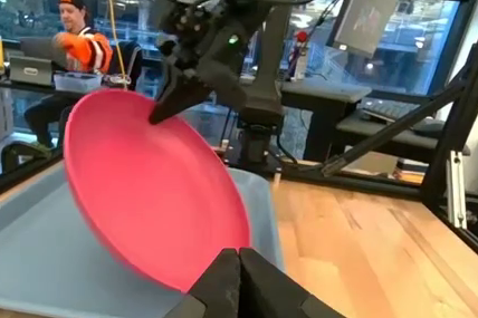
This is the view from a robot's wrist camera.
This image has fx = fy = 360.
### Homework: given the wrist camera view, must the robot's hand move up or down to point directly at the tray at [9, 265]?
Down.

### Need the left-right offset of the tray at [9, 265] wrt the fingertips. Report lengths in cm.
Left by 21.6 cm.

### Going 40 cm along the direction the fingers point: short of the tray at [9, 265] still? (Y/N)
N.

